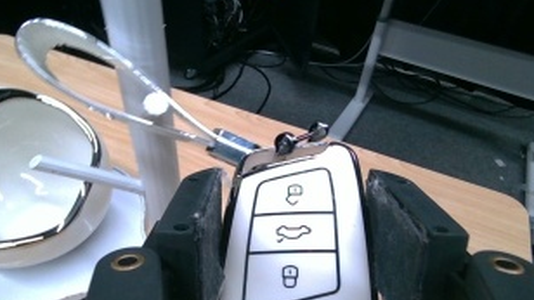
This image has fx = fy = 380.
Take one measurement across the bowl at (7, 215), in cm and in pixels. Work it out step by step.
Physical size ≈ 12.6 cm
Edge pixels: (4, 89), (4, 267)
Size in pixels = 267 − 89 = 178 px
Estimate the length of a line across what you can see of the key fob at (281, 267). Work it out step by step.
Physical size ≈ 3.5 cm
Edge pixels: (224, 267), (370, 267)
Size in pixels = 370 − 224 = 146 px
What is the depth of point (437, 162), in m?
1.44
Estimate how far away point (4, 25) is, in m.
1.36
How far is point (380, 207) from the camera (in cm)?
9.2
